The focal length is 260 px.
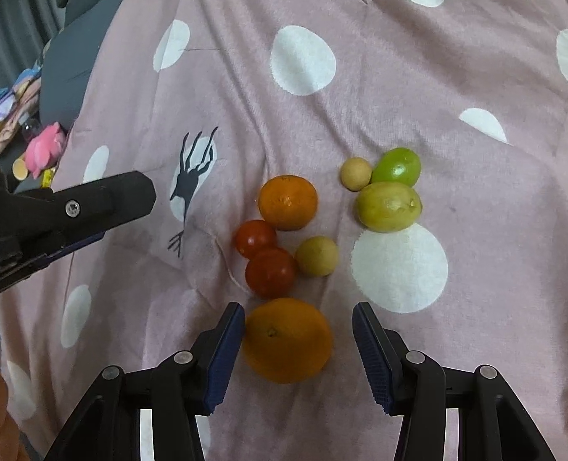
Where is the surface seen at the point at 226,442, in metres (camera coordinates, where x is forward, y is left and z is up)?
(0.098, 0.032, -0.108)

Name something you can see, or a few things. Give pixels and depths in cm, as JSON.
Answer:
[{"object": "small tan fruit", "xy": [317, 261], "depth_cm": 15.2}, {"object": "pink polka-dot blanket", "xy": [385, 79], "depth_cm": 19.5}, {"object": "green fruit", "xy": [397, 166], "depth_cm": 17.2}]

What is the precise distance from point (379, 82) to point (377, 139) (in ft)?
0.201

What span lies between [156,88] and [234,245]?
0.212 metres

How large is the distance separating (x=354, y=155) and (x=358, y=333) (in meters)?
0.145

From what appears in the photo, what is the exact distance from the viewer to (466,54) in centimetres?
15.5

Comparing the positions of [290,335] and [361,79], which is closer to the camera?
[290,335]

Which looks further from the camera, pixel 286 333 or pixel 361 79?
pixel 361 79

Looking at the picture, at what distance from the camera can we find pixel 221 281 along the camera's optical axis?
0.154 metres

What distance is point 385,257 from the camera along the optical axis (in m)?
0.162

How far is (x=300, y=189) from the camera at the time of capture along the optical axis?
6.72 inches

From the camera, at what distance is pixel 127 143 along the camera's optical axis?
0.245 m

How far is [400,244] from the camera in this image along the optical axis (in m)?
0.165

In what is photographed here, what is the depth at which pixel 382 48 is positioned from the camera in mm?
192

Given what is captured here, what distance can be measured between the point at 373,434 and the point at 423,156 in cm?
19.7

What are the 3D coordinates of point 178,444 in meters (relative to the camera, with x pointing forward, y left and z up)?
(0.041, 0.026, -0.049)

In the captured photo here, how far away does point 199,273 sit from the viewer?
5.60 inches

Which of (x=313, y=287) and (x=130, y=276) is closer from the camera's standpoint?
(x=313, y=287)
